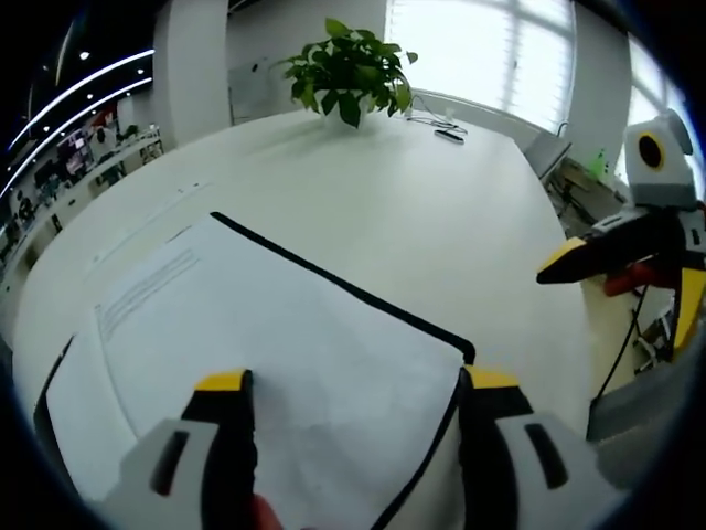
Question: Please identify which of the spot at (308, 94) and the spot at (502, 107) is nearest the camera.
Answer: spot at (308, 94)

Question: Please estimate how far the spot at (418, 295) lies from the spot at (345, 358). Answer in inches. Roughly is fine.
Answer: 3

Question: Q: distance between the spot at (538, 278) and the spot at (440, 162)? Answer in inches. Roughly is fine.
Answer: 15

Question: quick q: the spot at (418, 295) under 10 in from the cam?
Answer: Yes.

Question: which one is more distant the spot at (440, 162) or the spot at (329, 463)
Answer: spot at (440, 162)

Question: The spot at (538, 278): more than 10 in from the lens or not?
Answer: No.

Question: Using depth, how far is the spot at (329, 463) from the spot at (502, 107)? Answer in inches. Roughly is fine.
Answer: 93

